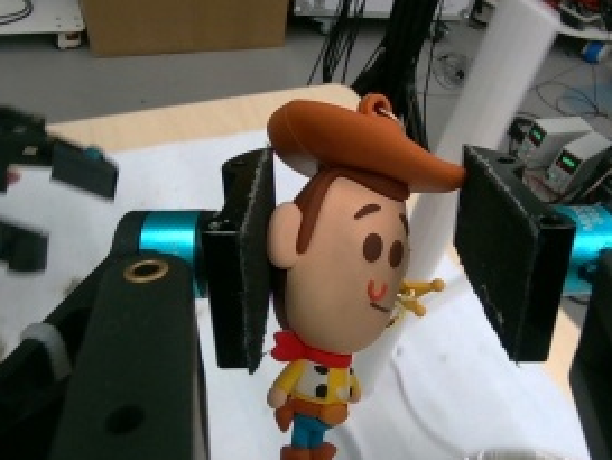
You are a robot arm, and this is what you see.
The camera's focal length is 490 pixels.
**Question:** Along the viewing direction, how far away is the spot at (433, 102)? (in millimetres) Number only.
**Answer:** 1913

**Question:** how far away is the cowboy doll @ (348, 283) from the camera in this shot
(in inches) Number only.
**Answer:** 4.4

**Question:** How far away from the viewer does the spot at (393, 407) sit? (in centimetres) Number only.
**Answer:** 30.3

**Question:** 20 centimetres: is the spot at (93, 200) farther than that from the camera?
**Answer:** Yep

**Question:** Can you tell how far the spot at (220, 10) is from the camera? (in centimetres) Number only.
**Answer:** 184.1

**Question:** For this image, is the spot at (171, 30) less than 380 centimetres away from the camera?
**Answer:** Yep

